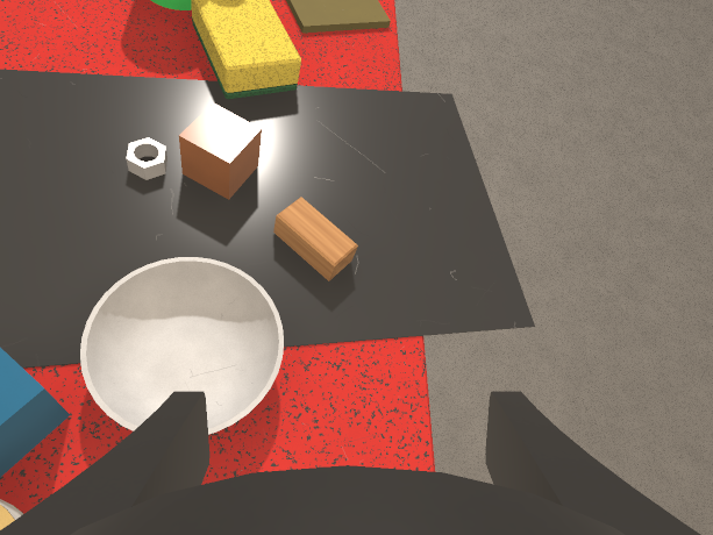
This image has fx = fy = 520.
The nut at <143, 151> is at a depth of thirty-eight centimetres.
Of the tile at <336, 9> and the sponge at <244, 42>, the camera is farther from the tile.
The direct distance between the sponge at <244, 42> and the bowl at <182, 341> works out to twenty-six centimetres.
